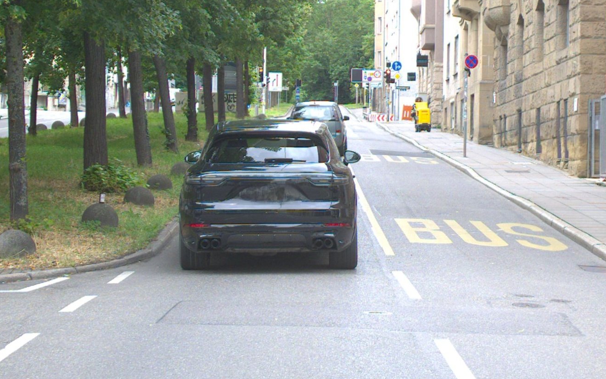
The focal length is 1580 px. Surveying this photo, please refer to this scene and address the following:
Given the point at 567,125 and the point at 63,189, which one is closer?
the point at 63,189

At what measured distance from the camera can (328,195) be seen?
648 inches

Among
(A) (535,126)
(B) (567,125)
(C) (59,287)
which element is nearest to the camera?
(C) (59,287)

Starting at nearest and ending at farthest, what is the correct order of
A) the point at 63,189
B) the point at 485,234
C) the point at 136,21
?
the point at 136,21 < the point at 485,234 < the point at 63,189

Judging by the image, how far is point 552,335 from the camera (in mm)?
12515

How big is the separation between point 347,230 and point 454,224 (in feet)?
27.6

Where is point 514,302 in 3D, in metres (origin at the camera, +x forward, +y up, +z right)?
(15.25, -1.08, 2.04)

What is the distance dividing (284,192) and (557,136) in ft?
88.2

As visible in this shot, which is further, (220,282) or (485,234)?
(485,234)

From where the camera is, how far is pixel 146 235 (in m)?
20.5

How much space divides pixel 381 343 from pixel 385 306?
2.54 m

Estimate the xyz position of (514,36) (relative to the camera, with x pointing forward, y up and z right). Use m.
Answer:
(52.42, 5.05, 7.03)

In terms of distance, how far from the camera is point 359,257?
17.1m

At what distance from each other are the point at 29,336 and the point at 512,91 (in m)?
42.3

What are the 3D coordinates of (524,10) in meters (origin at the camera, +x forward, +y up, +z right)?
(49.91, 5.62, 7.03)

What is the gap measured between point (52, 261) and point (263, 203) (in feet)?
8.93

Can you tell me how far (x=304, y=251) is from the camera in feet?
54.5

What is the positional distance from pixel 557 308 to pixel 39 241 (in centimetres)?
605

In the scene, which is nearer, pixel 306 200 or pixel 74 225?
pixel 306 200

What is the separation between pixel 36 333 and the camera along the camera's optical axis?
39.0ft

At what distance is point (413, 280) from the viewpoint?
16825 mm

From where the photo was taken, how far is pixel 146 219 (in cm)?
2210

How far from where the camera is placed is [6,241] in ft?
61.6
